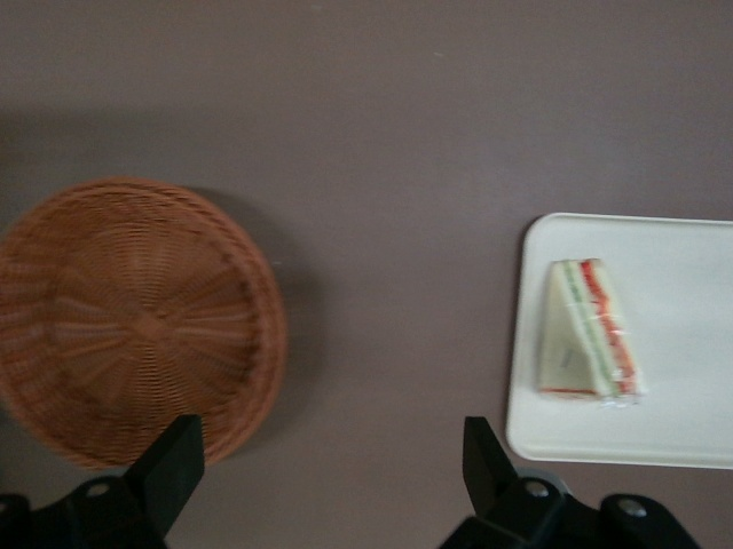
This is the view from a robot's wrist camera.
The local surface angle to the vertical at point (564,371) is 90°.
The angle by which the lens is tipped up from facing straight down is 6°.
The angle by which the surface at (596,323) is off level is 52°.
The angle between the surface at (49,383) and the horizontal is 53°.
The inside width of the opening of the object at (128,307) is 10.5 inches.
